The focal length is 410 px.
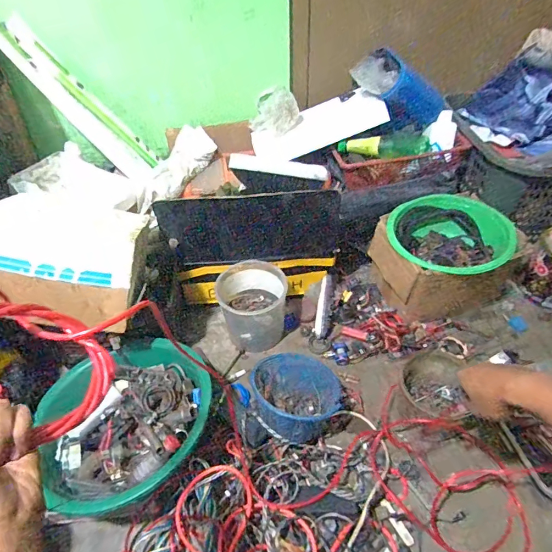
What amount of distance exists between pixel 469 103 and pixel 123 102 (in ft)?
2.863

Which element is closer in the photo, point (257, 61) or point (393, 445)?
point (393, 445)

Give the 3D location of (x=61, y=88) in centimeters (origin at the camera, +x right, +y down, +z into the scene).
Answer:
(-47.7, -41.4, 90.3)

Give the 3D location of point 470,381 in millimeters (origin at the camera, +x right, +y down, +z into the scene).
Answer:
(243, 133, 518)

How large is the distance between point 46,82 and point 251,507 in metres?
0.964

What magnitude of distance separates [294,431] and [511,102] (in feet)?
3.058

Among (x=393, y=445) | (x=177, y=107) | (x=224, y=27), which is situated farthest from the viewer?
(x=177, y=107)

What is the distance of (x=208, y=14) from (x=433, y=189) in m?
0.675

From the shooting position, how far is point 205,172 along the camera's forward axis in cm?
106.5

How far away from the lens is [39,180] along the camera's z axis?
96.8 centimetres

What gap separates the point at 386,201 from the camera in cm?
108.3

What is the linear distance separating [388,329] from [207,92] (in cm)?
73.2

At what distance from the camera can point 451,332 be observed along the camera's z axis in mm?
996

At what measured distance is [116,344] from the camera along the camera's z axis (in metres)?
0.844

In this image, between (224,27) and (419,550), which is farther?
(224,27)

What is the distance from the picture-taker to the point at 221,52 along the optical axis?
3.228 ft

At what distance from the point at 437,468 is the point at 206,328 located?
592 millimetres

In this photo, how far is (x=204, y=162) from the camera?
1076 millimetres

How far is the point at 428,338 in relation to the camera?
98.8 centimetres

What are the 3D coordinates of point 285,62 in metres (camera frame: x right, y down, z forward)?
(0.022, -0.523, 1.036)

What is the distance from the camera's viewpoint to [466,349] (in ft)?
3.193

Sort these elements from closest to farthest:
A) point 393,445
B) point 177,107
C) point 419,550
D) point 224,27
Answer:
point 419,550 < point 393,445 < point 224,27 < point 177,107

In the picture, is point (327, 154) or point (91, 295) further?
point (327, 154)
